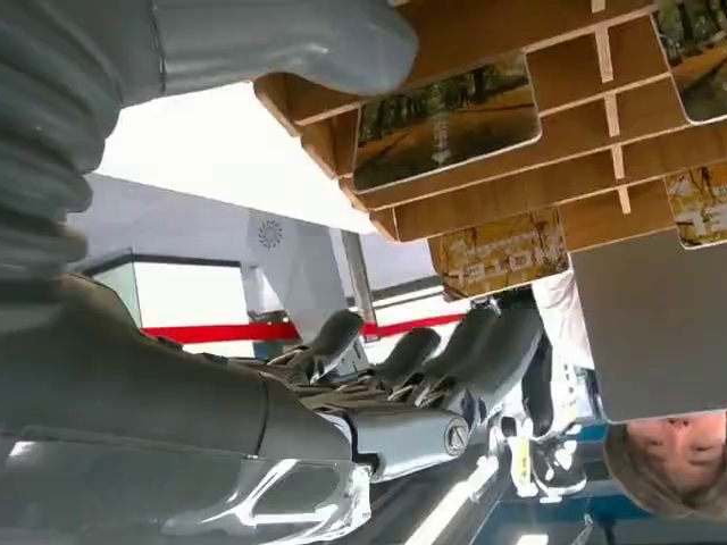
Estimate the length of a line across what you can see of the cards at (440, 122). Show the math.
Physical size: about 5.3 cm
Opposite edges: (355, 151), (534, 92)
Size in the image = sqrt((534 - 355)^2 + (151 - 92)^2) = 188 px
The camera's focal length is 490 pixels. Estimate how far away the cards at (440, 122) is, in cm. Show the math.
Depth = focal length * physical size / size in the image = 490 * 5.3 / 188 = 13.8 cm
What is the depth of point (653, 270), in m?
0.33
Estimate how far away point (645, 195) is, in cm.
21.3
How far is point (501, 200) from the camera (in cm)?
20.8
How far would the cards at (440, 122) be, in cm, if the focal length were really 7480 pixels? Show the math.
Depth = focal length * physical size / size in the image = 7480 * 5.3 / 188 = 210.9 cm
